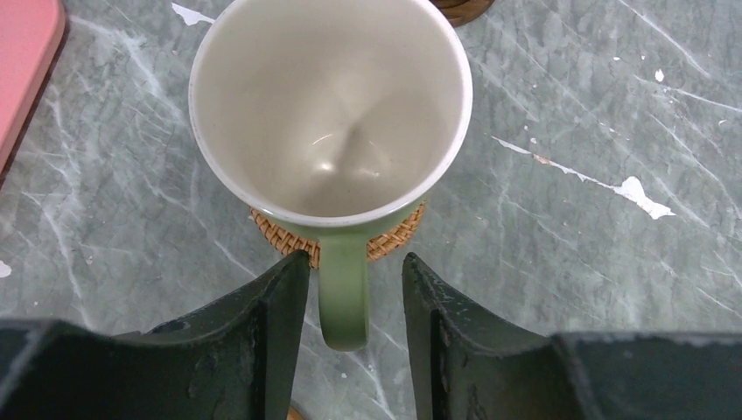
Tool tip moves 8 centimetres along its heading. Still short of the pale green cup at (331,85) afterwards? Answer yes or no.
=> no
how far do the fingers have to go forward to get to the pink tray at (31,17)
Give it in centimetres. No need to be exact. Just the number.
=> 15
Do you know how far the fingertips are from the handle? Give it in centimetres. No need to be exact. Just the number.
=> 3
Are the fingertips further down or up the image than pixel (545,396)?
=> up
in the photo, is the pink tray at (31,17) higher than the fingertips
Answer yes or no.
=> yes
